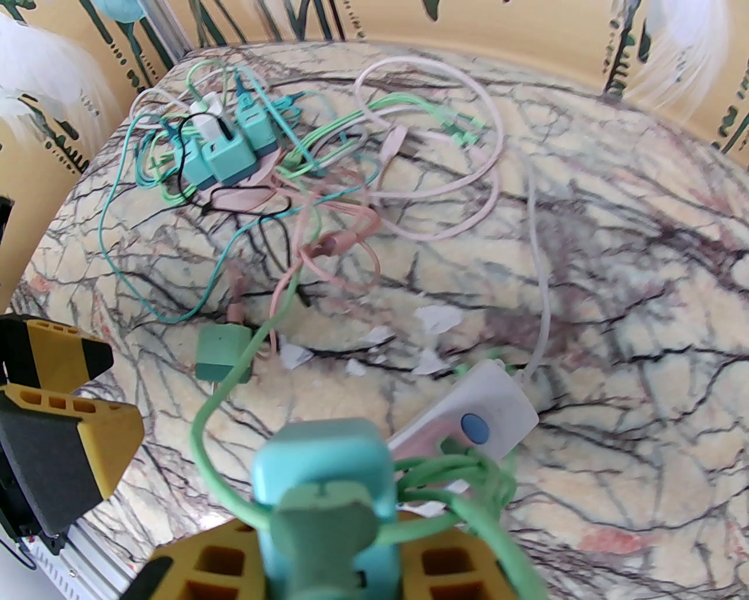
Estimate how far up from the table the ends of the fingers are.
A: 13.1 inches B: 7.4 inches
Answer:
B
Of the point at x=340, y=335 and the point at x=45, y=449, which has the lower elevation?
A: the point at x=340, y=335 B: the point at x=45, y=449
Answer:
A
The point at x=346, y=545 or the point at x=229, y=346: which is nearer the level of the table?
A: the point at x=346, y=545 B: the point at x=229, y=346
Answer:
B
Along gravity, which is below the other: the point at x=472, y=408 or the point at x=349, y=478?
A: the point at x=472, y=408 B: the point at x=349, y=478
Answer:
A
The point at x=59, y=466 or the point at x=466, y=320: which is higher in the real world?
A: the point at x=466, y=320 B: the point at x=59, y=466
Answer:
B
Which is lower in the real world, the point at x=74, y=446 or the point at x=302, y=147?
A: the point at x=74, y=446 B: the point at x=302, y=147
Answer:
B
